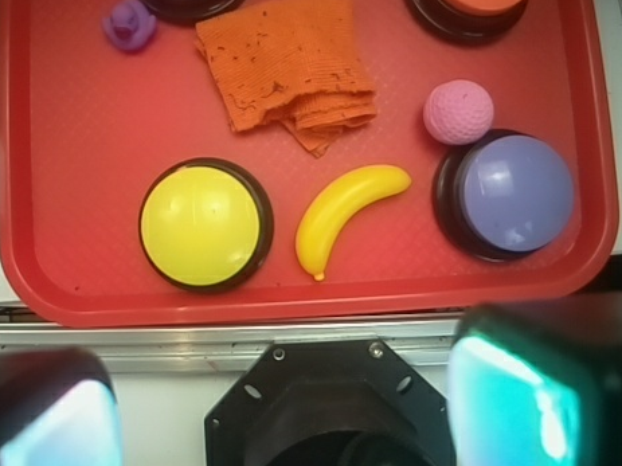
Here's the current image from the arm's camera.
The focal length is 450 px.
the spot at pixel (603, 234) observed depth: 296 mm
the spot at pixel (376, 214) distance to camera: 297 mm
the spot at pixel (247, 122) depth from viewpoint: 281 mm
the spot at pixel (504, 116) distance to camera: 306 mm
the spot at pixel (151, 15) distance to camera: 279 mm
